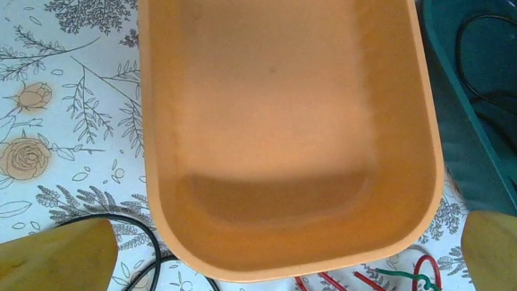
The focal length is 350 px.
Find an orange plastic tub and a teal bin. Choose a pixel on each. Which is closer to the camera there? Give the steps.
Orange plastic tub: at (292, 150), depth ≈ 24.8 cm
Teal bin: at (504, 145), depth ≈ 28.4 cm
Depths: 24.8 < 28.4
Closer to the camera: orange plastic tub
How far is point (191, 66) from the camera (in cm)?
24.4
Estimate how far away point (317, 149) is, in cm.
25.2
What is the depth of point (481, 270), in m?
0.086
